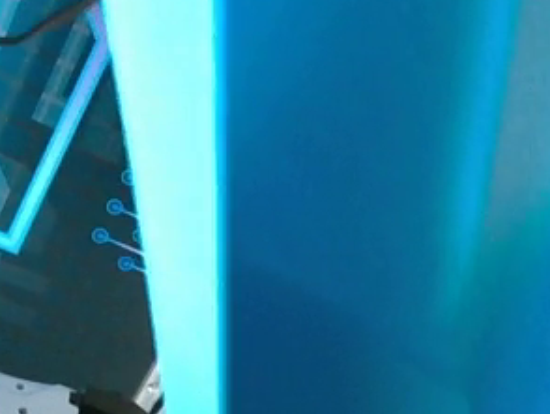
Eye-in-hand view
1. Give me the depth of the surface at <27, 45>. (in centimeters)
70.4 centimeters
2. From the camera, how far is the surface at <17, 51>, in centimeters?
70.3 centimeters
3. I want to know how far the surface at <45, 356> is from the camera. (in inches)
32.1 inches
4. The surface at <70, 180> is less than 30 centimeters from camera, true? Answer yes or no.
no
